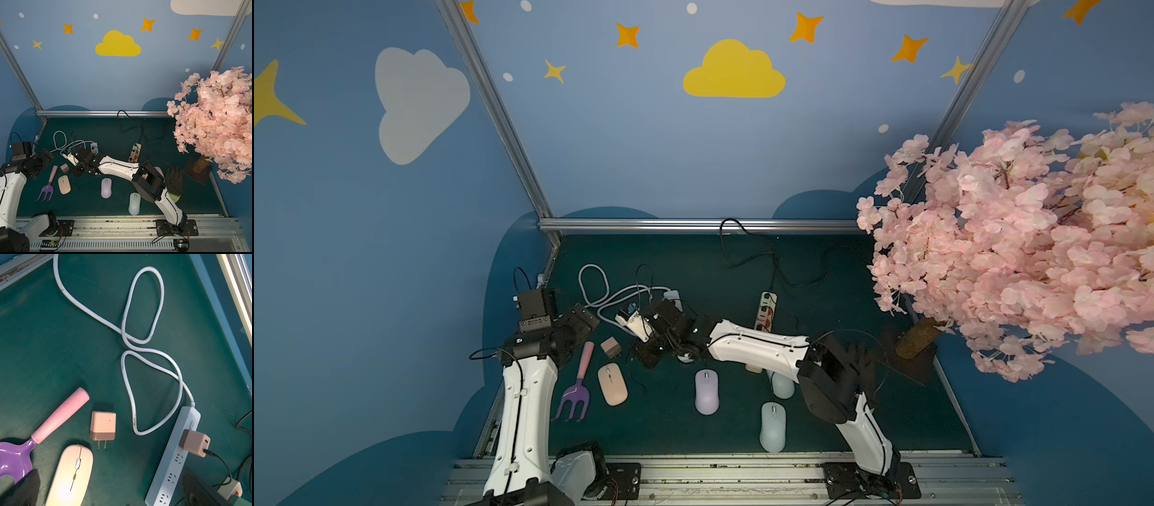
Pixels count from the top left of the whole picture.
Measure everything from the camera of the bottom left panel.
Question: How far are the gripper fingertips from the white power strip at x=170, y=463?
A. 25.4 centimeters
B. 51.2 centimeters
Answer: A.

